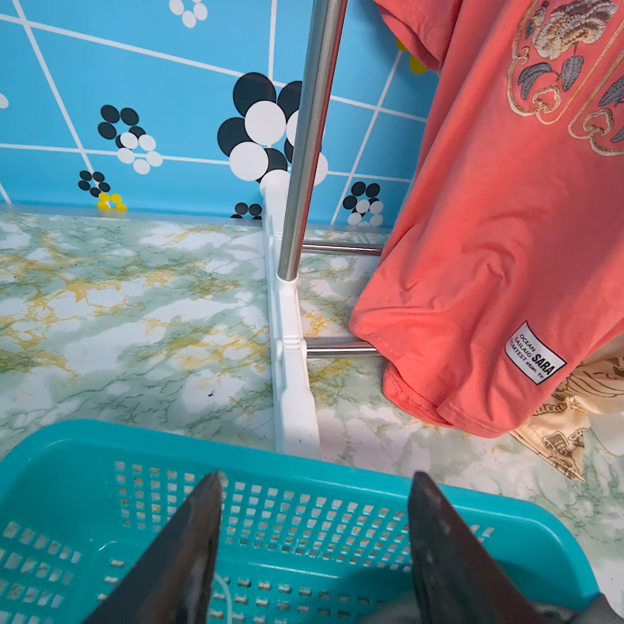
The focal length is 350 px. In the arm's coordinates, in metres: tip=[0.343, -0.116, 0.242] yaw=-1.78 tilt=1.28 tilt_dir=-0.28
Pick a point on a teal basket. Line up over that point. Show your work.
Teal basket: pixel (71, 508)
Where the gripper would land: (238, 607)
Offset right in the picture ≈ -0.116 m
Offset up in the picture ≈ 0.039 m
Picture right, in the arm's axes = (cos(yaw), sin(yaw)) = (cos(-1.78), sin(-1.78)) = (-0.208, -0.978)
Picture up, in the arm's axes = (-sin(yaw), cos(yaw)) = (0.978, -0.208)
Move = offset right · picture right + offset up · picture up = -0.116 · (-0.208, -0.978) + 0.039 · (0.978, -0.208) = (0.062, 0.105) m
Target = tip + move = (0.343, -0.116) + (0.062, 0.105) = (0.405, -0.011) m
Distance to move = √(0.062² + 0.105²) = 0.122 m
Lined up already (within 0.02 m)? 0.122 ≥ 0.02, so no
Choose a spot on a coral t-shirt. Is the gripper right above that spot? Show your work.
Coral t-shirt: pixel (601, 183)
Where the gripper would land: (238, 607)
Offset right in the picture ≈ 0.241 m
Offset up in the picture ≈ 0.228 m
Picture right, in the arm's axes = (cos(yaw), sin(yaw)) = (cos(-1.78), sin(-1.78)) = (-0.208, -0.978)
Picture up, in the arm's axes = (-sin(yaw), cos(yaw)) = (0.978, -0.208)
Move = offset right · picture right + offset up · picture up = 0.241 · (-0.208, -0.978) + 0.228 · (0.978, -0.208) = (0.173, -0.283) m
Target = tip + move = (0.343, -0.116) + (0.173, -0.283) = (0.516, -0.399) m
Distance to move = √(0.173² + (-0.283)²) = 0.332 m
Lined up (within 0.02 m)? 0.332 ≥ 0.02, so no
